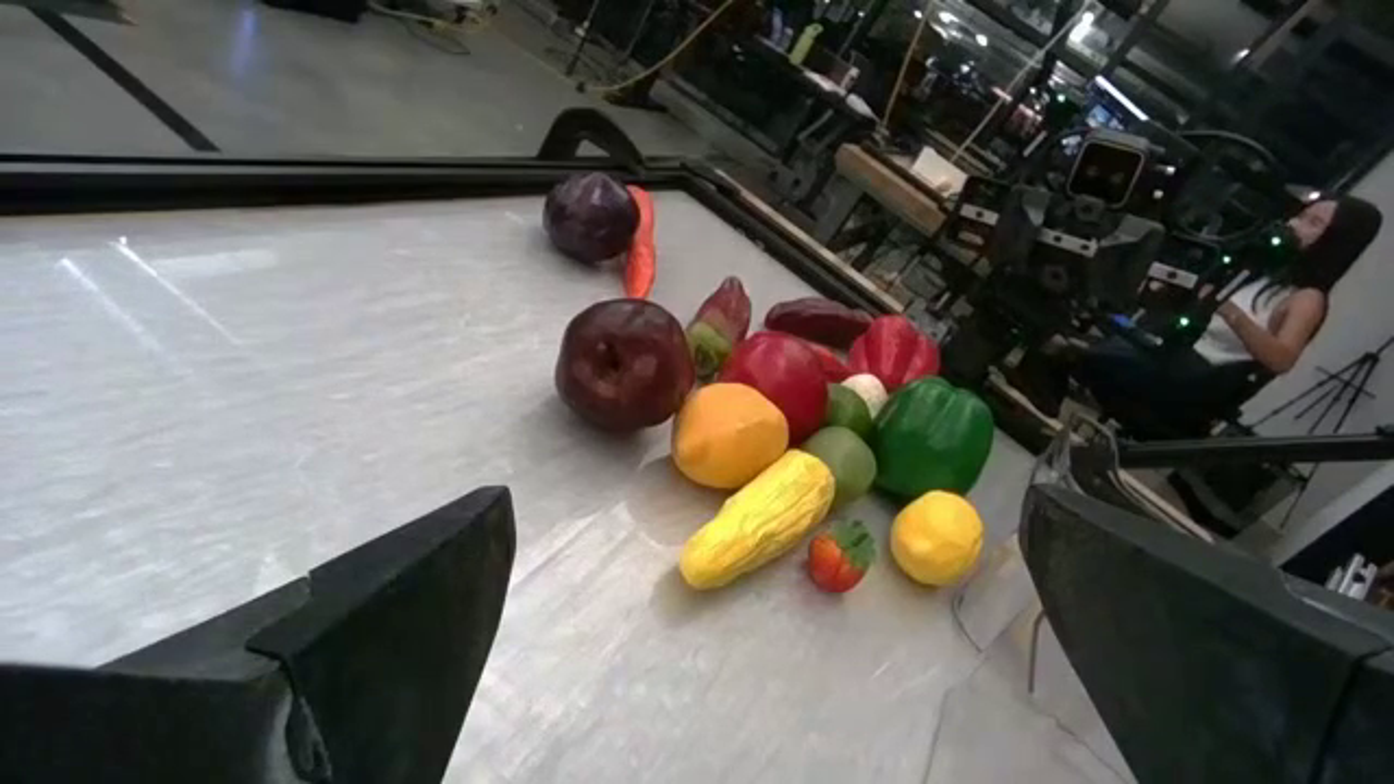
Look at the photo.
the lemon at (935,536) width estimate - 5.5 centimeters
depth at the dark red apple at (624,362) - 33.7 centimeters
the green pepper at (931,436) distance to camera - 43.5 centimeters
